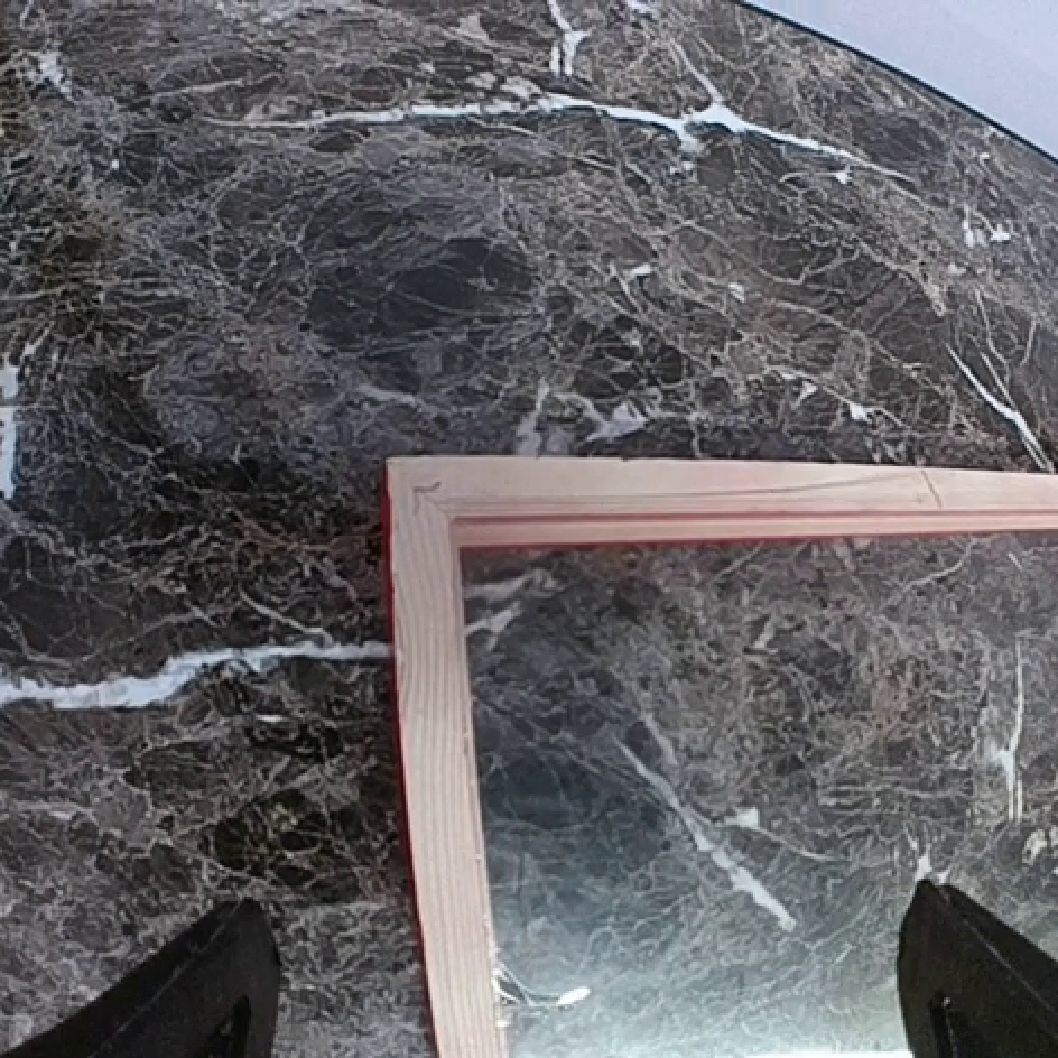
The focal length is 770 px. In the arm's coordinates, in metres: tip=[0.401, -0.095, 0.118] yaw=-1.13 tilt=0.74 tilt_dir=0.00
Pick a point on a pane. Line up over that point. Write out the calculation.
Pane: pixel (738, 740)
Where the gripper would land: (450, 845)
Error right in the image ≈ 0.087 m
Error up in the image ≈ 0.024 m
Image right, in the arm's axes = (cos(yaw), sin(yaw)) = (cos(-1.13), sin(-1.13)) = (0.427, -0.904)
Image up, in the arm's axes = (-sin(yaw), cos(yaw)) = (0.904, 0.427)
Move = error right × image right + error up × image up = 0.087 × (0.427, -0.904) + 0.024 × (0.904, 0.427) = (0.059, -0.068) m
Goal = tip + move = (0.401, -0.095) + (0.059, -0.068) = (0.460, -0.163) m
Distance to move = √(0.059² + (-0.068)²) = 0.090 m
Lined up before the move (within 0.02 m)? 0.090 ≥ 0.02, so no
